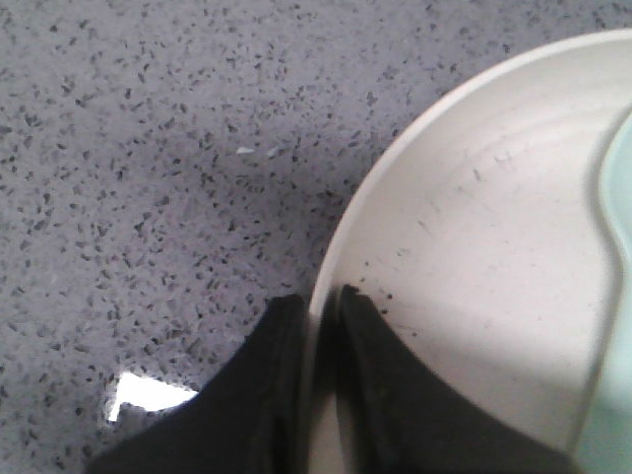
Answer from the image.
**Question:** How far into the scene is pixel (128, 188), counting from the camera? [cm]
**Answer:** Pixel (128, 188) sits about 15 centimetres away.

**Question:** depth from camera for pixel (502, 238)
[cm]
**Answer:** It's roughly 15 centimetres from the lens.

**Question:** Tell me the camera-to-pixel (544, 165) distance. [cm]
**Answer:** Depth: 15 centimetres.

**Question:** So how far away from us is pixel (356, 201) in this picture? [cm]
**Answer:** Close to 14 centimetres.

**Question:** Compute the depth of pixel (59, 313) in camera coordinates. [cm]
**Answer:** Pixel (59, 313) sits about 14 centimetres away.

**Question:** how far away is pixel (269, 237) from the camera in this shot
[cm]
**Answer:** Somewhere near 14 centimetres.

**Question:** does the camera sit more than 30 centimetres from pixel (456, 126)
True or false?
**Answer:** false

